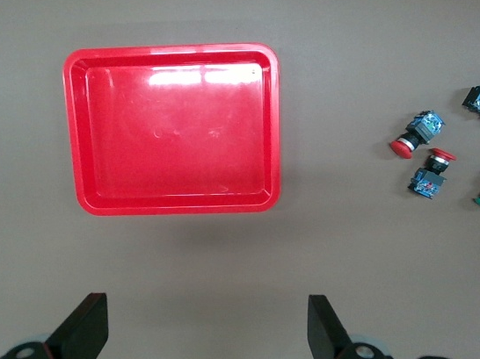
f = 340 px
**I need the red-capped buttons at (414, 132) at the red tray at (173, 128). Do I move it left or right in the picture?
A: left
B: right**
A

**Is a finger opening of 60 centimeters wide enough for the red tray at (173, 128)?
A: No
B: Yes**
B

